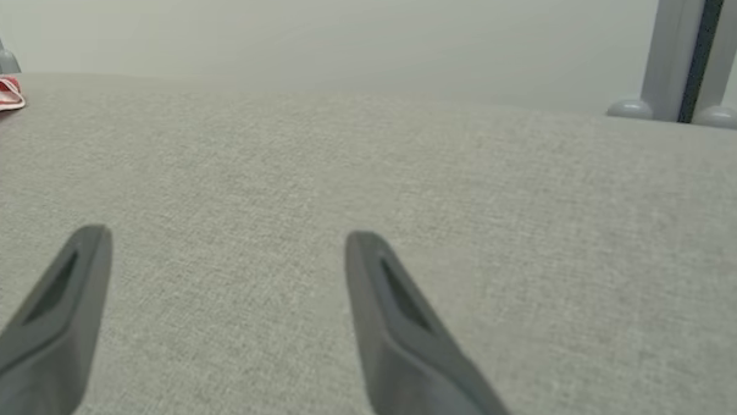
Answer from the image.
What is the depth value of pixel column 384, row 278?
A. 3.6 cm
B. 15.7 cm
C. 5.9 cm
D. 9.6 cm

D

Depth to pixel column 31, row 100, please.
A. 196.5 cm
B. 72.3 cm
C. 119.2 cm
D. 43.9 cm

D

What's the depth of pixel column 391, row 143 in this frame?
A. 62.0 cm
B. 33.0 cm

B

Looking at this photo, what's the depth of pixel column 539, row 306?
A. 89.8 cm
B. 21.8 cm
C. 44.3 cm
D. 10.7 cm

B

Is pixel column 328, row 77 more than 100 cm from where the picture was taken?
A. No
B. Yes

A

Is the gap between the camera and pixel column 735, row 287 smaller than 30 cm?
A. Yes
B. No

A

